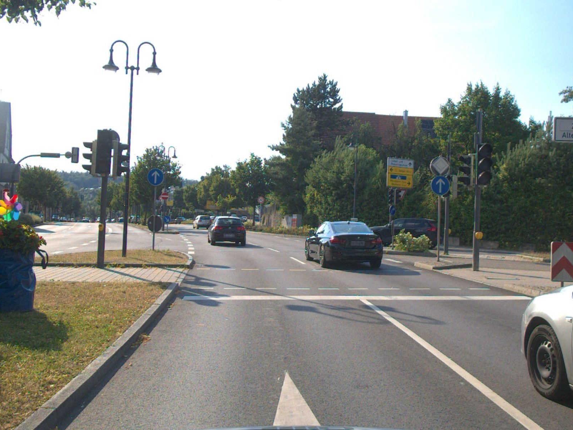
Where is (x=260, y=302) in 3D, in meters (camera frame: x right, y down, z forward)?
(-0.47, 1.46, 10.19)

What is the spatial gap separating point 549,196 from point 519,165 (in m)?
2.32

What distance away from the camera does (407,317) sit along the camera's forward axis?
892 cm

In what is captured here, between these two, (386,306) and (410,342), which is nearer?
(410,342)

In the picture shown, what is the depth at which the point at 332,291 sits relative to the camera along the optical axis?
1170 cm

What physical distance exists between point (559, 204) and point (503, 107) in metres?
24.0

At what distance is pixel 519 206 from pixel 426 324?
90.3ft

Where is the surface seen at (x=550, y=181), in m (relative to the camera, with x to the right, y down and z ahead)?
(14.79, -1.78, 32.68)

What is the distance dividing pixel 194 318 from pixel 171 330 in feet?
3.09

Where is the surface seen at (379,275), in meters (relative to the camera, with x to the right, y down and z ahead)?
(2.46, 1.52, 15.34)

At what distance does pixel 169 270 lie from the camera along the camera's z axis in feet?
49.8

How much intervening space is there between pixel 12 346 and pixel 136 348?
1.31 m

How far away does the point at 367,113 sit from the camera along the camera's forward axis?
246 feet

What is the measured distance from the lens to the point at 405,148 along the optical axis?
54987 millimetres

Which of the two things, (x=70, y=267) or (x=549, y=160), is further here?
(x=549, y=160)

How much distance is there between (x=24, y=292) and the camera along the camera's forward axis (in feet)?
25.7

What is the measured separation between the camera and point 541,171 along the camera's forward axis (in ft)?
107

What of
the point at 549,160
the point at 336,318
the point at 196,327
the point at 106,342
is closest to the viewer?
the point at 106,342

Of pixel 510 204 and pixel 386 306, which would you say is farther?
pixel 510 204

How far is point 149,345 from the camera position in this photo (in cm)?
669

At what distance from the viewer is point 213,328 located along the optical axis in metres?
7.85

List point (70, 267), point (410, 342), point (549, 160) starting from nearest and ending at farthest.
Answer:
point (410, 342) < point (70, 267) < point (549, 160)

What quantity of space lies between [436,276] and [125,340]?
10.5 metres
